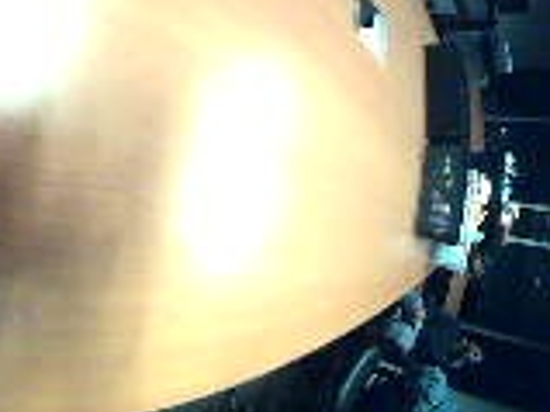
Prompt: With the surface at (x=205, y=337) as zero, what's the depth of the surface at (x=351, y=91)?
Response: 6.8 in

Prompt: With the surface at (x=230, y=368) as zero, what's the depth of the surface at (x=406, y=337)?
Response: 54.7 in

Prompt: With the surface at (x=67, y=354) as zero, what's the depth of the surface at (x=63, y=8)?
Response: -1.2 in

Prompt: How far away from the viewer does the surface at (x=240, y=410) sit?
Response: 55.8 in

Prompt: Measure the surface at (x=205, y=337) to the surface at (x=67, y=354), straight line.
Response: 5.9 in

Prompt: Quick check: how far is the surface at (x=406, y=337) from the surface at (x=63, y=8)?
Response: 88.4 in

